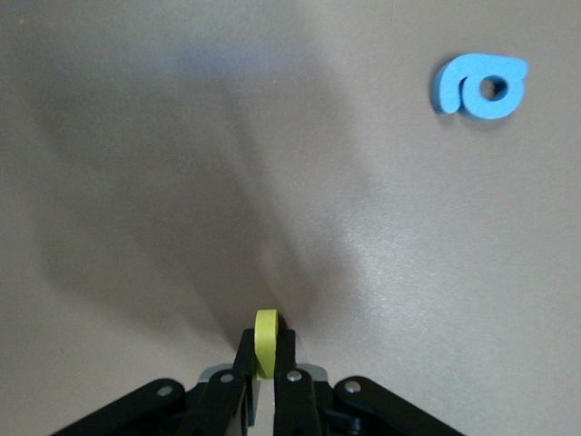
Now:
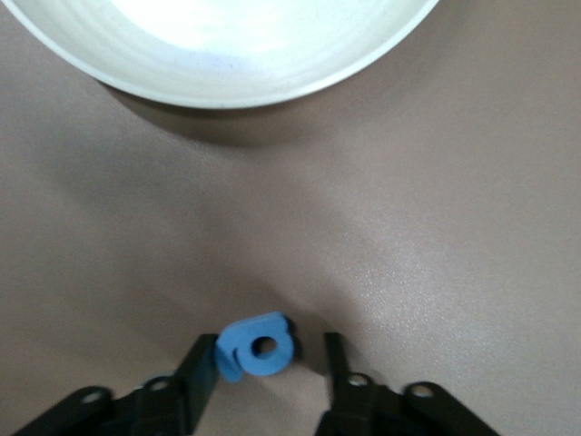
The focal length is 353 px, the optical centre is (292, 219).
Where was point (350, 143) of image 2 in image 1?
out of view
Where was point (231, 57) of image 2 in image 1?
out of view
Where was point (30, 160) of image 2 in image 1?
out of view
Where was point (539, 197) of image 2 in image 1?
out of view
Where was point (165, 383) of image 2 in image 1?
on the gripper
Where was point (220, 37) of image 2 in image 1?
out of view
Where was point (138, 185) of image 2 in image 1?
out of view
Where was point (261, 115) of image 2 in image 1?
out of view
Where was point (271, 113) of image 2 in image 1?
out of view
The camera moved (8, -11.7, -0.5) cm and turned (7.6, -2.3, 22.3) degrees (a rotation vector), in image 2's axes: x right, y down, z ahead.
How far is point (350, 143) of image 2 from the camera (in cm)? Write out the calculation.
In image 1: out of view, so can't triangulate
Depth by eye ≈ 15.3 cm
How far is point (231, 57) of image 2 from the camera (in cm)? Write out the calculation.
In image 1: out of view, so can't triangulate
Depth by eye ≈ 14.1 cm
